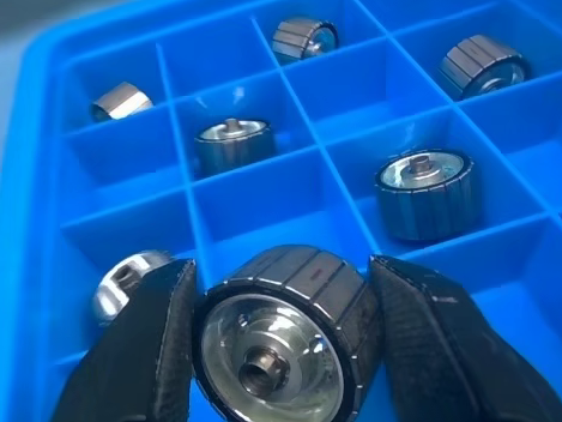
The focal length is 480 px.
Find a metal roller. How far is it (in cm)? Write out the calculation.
Position in the image: (286, 335)
Edge pixels: (201, 303), (369, 382)
Apparent size = sqrt((369 - 201)^2 + (382 - 303)^2) = 186 px
Actual size ≈ 3.6 cm
Depth = focal length * actual size / apparent size = 480 * 3.6 / 186 = 9.3 cm
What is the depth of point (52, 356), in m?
0.14
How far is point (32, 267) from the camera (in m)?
0.15
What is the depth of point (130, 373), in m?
0.07
